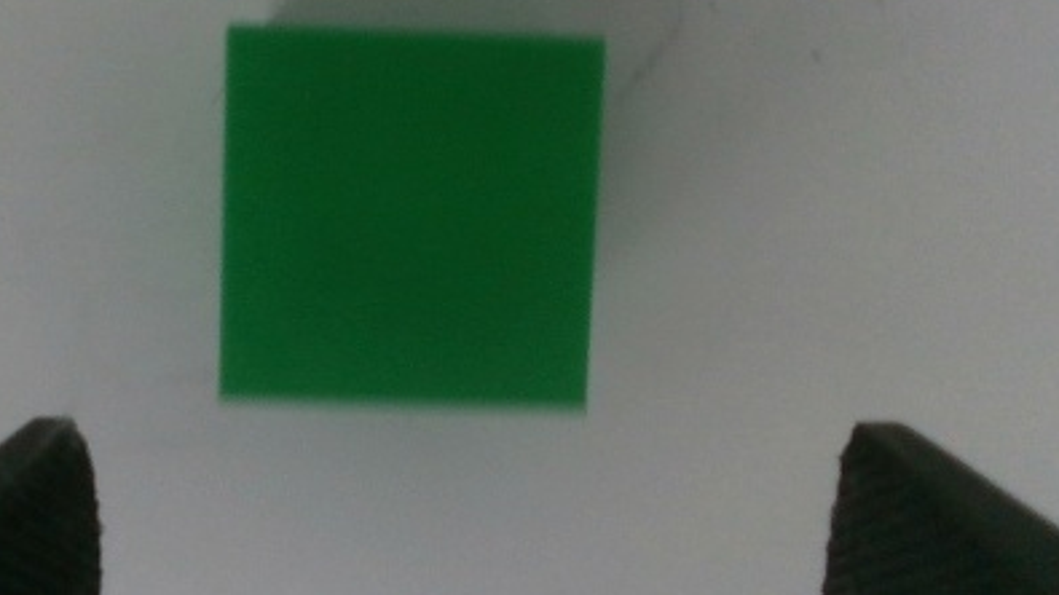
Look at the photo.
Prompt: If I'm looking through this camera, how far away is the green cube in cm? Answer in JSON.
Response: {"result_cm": 15.5}

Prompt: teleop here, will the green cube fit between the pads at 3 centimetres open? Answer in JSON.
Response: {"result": false}

